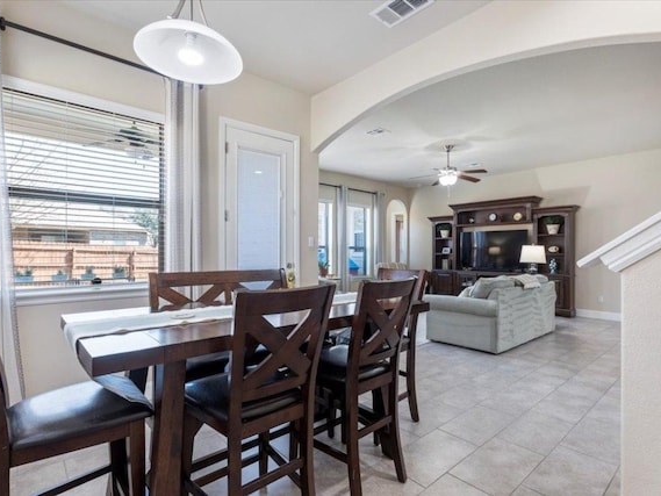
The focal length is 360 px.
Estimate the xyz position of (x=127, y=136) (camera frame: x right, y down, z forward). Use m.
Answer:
(-1.58, -0.86, 2.71)

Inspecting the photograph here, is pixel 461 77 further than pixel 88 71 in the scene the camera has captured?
Yes

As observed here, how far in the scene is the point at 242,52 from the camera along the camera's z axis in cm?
303

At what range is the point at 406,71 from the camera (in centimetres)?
304

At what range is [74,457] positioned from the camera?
6.69ft

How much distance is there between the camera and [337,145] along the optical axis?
568 centimetres

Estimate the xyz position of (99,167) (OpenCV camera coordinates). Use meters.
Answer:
(-1.72, -0.60, 2.59)

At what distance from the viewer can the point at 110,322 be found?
163 centimetres

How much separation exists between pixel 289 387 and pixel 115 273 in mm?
2001

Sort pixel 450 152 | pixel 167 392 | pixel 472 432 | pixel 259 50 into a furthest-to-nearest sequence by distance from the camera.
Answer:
pixel 450 152 > pixel 259 50 > pixel 472 432 > pixel 167 392

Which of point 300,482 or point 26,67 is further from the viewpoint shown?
point 26,67

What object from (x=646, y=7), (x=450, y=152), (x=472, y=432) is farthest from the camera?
(x=450, y=152)

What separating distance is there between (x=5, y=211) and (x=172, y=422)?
71.8 inches

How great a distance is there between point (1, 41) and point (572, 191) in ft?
26.2

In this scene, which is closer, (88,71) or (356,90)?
(88,71)

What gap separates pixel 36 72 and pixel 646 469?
371 centimetres

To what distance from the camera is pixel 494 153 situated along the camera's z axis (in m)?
6.15

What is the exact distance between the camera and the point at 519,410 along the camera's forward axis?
2.76 meters

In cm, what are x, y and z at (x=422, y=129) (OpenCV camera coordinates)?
(124, -161, 490)

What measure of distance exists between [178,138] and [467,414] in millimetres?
3074

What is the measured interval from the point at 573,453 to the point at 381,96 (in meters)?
2.94

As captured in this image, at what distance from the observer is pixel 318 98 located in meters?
3.82

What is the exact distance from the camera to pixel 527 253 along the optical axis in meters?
6.44
